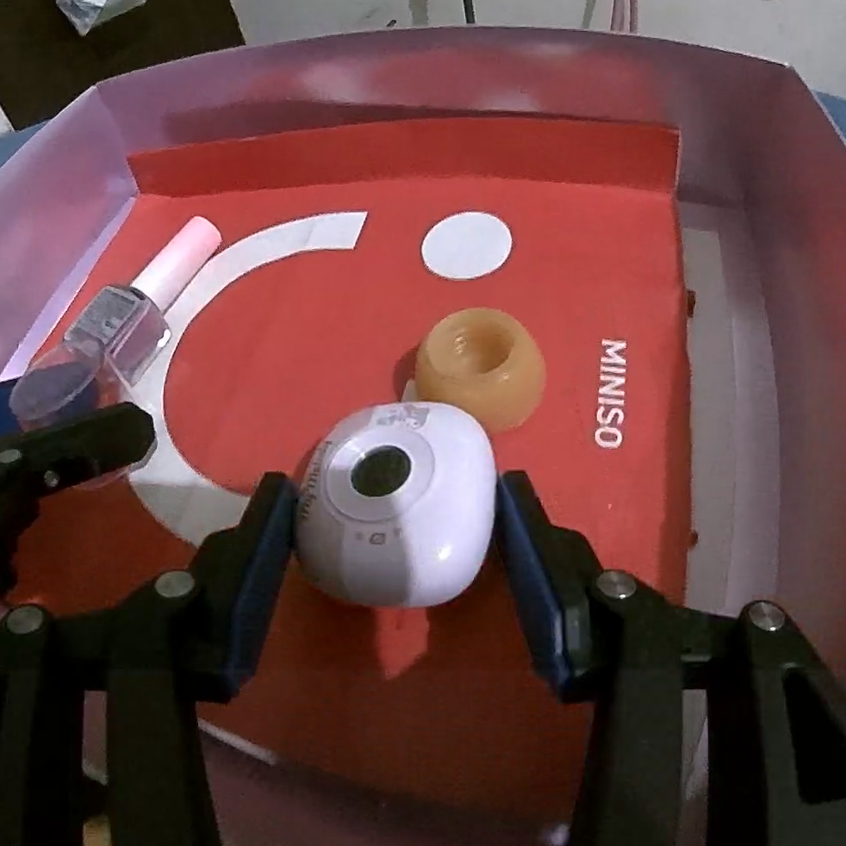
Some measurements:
true width of the white egg-shaped gadget (centimetres): 4.2
depth at the white egg-shaped gadget (centimetres): 10.4
the cup depth (from camera) (centimetres): 14.1
